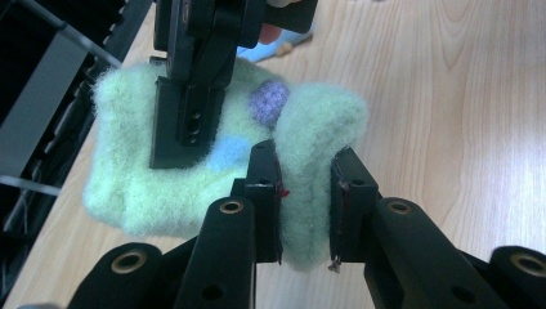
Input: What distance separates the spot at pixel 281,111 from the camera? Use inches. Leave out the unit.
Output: 3.8
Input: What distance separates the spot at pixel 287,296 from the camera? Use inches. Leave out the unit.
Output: 8.3
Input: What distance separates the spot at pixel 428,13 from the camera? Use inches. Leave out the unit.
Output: 9.7
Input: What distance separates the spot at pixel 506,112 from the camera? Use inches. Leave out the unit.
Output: 7.5
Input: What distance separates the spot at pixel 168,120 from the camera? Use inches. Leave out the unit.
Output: 3.8
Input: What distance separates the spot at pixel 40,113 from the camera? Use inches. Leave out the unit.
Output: 53.0
